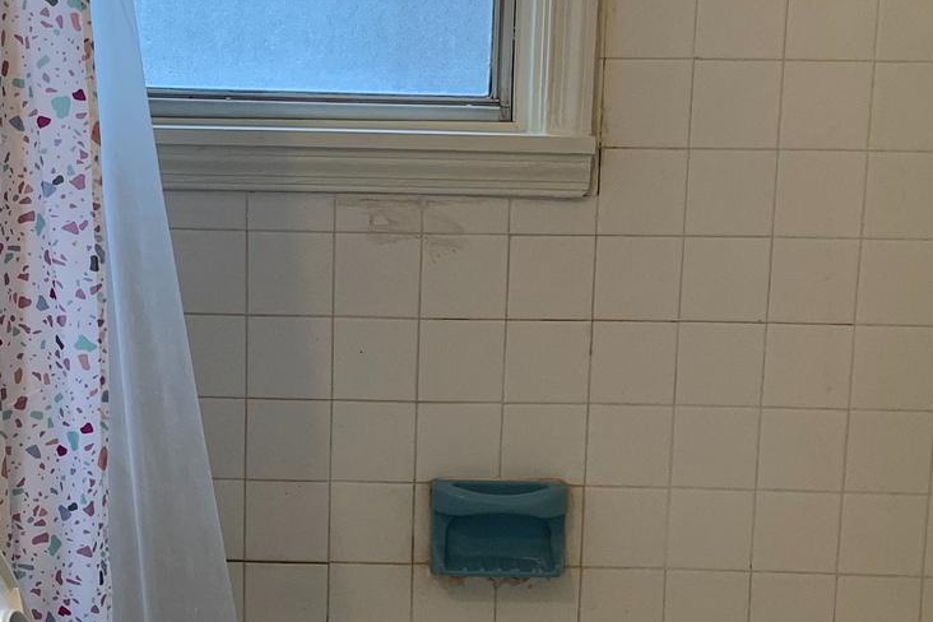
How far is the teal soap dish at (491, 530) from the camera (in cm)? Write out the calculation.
Endpoints: (430, 528), (566, 528)
True size ≈ 17.6 cm
Size in the image = 566 - 430 = 136 px
Focal length ≈ 1960 px
Distance = focal length · true size / size in the image = 1960 · 17.6 / 136 = 253.6 cm
